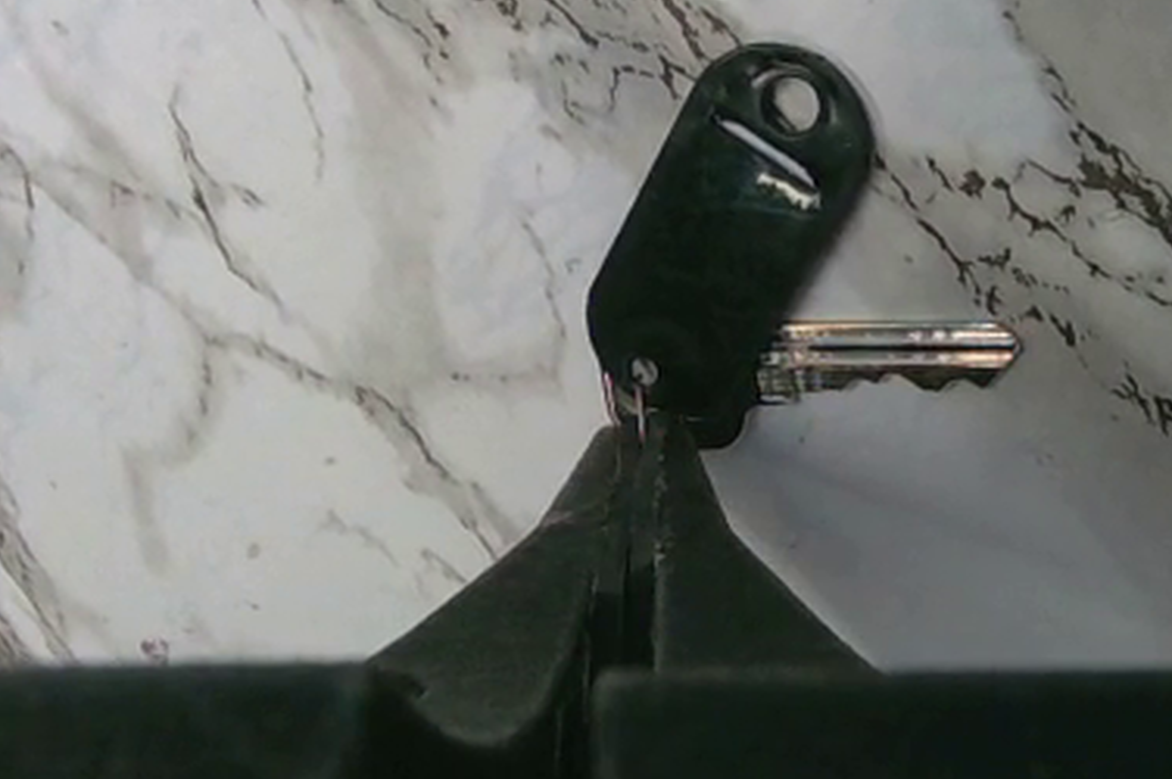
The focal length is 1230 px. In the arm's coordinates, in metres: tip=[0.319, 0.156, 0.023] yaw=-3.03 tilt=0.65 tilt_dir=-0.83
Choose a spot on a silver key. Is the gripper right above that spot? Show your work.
Silver key: at (818, 356)
Spot straight below the gripper: (681, 422)
Error right in the image: about 0.019 m
Error up in the image: about 0.013 m
Image right, in the arm's axes = (cos(yaw), sin(yaw)) = (cos(-3.03), sin(-3.03)) = (-0.994, -0.111)
Image up, in the arm's axes = (-sin(yaw), cos(yaw)) = (0.111, -0.994)
Move = error right * image right + error up * image up = 0.019 * (-0.994, -0.111) + 0.013 * (0.111, -0.994) = (-0.017, -0.015) m
Target = tip + move = (0.319, 0.156) + (-0.017, -0.015) = (0.302, 0.141) m
Distance to move = sqrt((-0.017)^2 + (-0.015)^2) = 0.023 m
Lined up (within 0.02 m)? 0.023 >= 0.02, so no
